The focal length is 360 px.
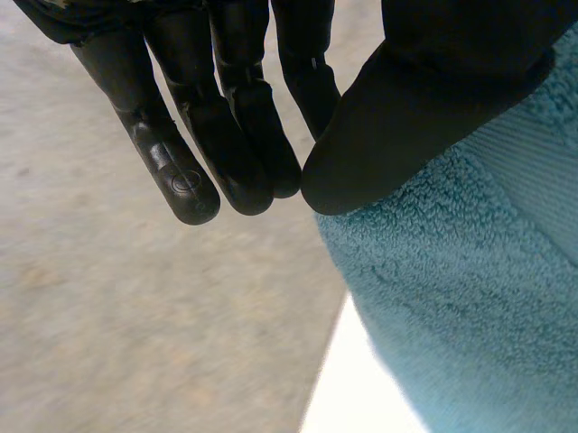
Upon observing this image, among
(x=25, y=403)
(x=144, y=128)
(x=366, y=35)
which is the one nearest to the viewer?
(x=144, y=128)

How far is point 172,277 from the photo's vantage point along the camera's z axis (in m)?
0.493

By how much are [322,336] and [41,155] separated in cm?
47.2

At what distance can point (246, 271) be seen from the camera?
1.701ft

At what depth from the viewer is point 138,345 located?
0.467 metres

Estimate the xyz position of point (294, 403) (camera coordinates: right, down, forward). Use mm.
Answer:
(7, 260, 497)

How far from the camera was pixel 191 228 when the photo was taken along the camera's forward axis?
51.2cm

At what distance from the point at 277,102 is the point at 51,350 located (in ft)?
1.566

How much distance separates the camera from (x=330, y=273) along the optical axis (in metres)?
0.547

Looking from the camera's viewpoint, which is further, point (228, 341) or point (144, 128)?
point (228, 341)

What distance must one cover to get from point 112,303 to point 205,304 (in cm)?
12.1

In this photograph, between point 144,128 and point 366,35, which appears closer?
point 144,128

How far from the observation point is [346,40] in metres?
0.641

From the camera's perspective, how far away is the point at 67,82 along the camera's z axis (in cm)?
51.2

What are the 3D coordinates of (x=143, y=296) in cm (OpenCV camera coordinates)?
(-19.9, 10.5, 47.9)

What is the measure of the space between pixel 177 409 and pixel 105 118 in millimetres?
420

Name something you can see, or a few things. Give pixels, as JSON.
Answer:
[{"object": "towel", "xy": [469, 307]}]

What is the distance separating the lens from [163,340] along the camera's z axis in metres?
0.475
